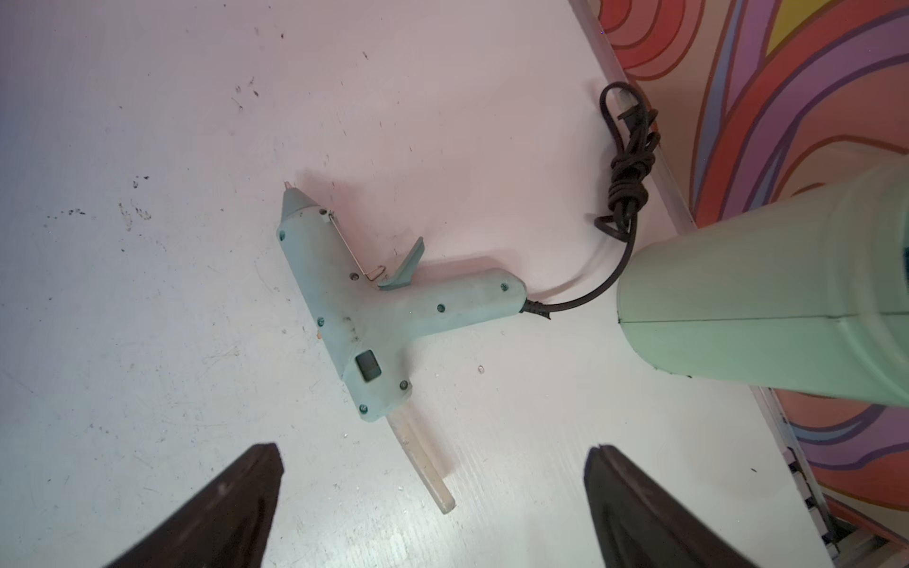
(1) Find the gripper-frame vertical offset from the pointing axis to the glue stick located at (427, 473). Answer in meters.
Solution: down 0.120
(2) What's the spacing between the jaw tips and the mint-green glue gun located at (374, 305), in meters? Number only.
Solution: 0.138
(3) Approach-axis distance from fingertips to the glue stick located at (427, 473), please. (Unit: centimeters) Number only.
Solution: 7.9
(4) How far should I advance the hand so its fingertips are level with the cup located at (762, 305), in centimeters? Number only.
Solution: 7.3
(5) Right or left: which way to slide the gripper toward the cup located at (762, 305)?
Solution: right
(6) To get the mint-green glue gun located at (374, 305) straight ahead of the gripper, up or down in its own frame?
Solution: down
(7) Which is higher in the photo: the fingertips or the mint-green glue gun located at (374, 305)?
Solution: the mint-green glue gun located at (374, 305)
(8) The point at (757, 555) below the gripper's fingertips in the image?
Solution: yes
